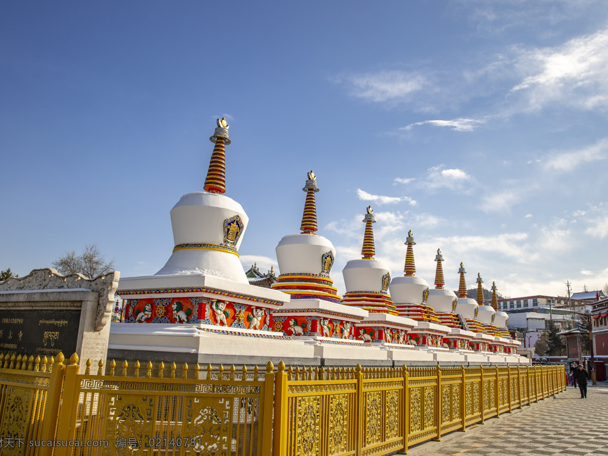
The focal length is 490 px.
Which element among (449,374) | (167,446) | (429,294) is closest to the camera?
(167,446)

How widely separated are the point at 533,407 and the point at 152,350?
11.9 meters

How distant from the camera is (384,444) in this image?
657 cm

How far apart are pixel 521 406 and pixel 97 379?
13457 millimetres

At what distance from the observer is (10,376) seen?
17.4 feet

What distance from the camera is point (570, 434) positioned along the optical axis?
9.51m

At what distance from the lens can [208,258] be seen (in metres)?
11.7

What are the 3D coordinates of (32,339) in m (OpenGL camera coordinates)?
(-3.76, -1.55, -6.85)

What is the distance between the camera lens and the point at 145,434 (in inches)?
183

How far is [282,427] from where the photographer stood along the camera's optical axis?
15.9 ft

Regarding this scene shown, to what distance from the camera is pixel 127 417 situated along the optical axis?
470 centimetres

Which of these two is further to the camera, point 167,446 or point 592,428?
point 592,428

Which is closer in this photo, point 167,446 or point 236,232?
point 167,446

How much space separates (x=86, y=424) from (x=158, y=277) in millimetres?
5567

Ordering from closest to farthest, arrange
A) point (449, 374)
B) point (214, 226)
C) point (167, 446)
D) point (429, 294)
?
point (167, 446)
point (449, 374)
point (214, 226)
point (429, 294)

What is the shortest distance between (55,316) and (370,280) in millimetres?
14423

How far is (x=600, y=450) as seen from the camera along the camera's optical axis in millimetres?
7924

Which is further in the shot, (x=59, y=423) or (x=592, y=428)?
(x=592, y=428)

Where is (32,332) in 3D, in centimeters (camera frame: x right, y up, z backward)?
(-379, -146, -692)

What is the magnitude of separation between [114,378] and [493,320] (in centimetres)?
3806

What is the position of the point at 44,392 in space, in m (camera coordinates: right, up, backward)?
(-2.57, -1.63, -4.90)

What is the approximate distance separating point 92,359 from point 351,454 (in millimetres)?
3545

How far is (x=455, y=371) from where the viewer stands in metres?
9.17
